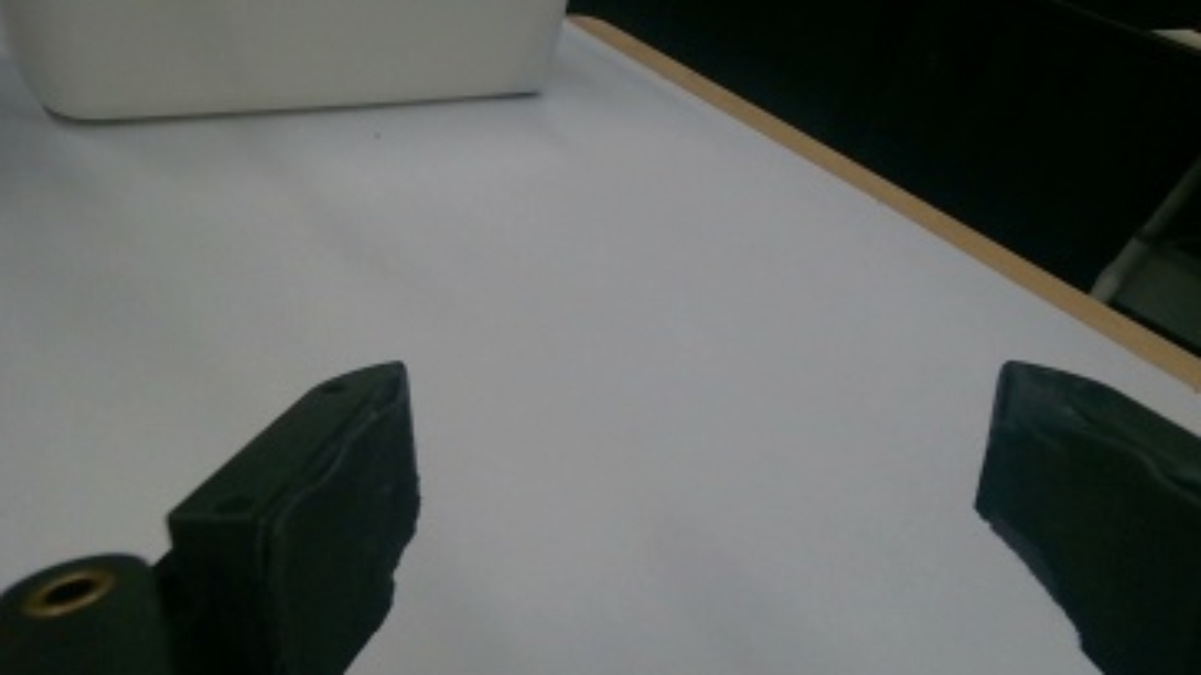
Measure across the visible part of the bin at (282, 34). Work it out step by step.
Actual span: about 26.0 cm
Edges: (4, 39), (557, 39)
Span in pixels = 557 - 4 = 553 px
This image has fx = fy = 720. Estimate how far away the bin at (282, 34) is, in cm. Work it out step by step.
Depth = focal length * actual span / span in pixels = 720 * 26.0 / 553 = 33.9 cm
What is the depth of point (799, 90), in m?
1.56
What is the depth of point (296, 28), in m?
0.34
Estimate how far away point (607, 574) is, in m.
0.20
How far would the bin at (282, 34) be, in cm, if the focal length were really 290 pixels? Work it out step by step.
Depth = focal length * actual span / span in pixels = 290 * 26.0 / 553 = 13.6 cm
